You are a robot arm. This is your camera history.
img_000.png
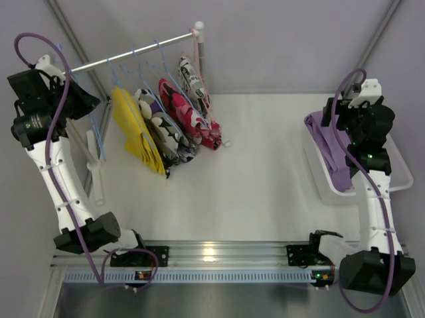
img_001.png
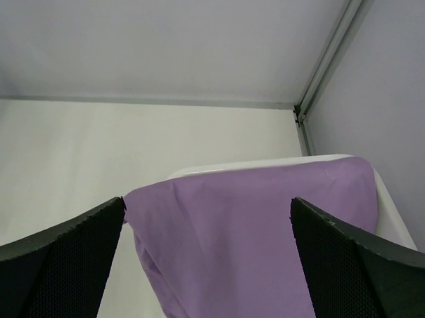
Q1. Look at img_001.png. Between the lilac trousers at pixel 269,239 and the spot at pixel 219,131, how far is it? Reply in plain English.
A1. 34.0 cm

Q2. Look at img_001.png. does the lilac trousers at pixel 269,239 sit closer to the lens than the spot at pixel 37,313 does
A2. no

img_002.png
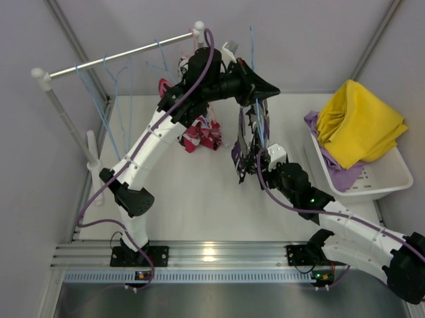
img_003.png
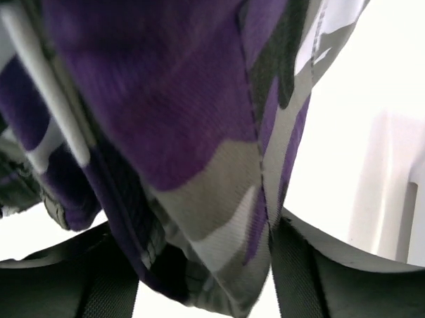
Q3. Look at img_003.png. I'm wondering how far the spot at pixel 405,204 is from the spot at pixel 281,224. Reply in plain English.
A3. Close to 27.3 cm.

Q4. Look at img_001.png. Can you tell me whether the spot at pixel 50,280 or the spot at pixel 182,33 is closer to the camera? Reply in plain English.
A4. the spot at pixel 50,280

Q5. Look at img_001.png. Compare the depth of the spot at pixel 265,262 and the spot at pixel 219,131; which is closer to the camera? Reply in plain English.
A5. The closer one is the spot at pixel 265,262.

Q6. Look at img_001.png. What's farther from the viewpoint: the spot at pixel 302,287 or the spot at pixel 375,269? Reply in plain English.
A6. The spot at pixel 302,287 lies farther out.

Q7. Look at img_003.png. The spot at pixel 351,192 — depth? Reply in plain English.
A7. The depth is 30.2 cm.

